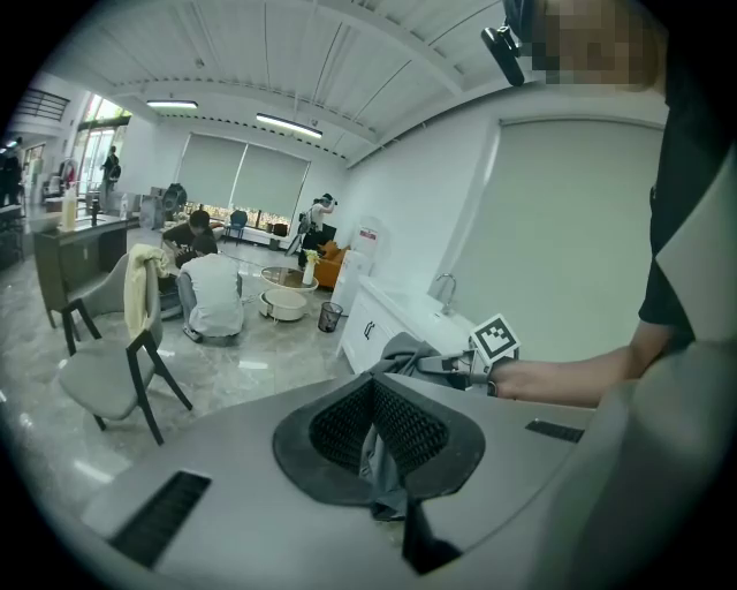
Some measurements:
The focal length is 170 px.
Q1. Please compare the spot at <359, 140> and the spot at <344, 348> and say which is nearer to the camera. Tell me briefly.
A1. the spot at <344, 348>

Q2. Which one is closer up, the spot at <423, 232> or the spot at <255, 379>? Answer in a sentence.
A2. Pretty sure it's the spot at <255, 379>.

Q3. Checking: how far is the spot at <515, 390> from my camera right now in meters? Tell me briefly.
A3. Around 0.22 m.

